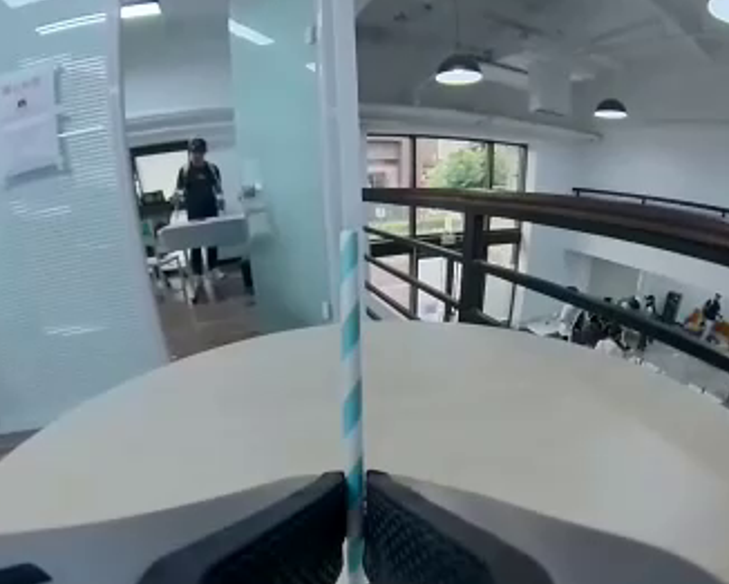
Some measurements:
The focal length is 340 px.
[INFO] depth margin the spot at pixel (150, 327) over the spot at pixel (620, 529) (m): 1.2
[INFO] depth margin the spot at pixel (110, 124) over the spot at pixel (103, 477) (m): 0.8
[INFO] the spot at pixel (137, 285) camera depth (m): 1.4
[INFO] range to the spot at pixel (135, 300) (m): 1.4
